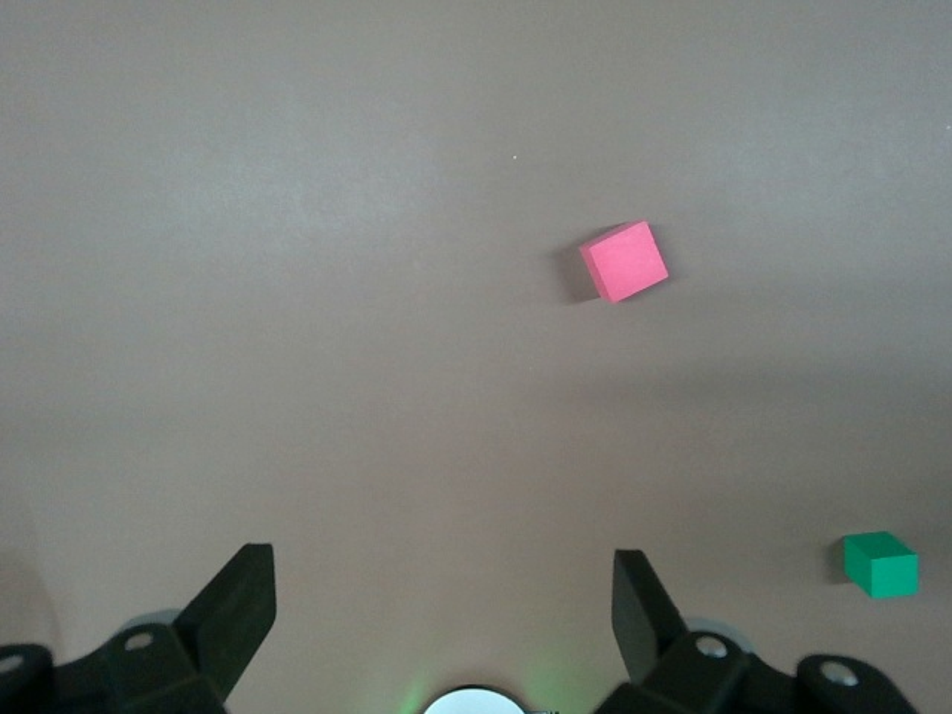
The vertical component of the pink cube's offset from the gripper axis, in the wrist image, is 13 centimetres up.
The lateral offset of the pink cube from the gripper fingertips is 14 centimetres right.
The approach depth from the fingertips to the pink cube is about 40 centimetres.
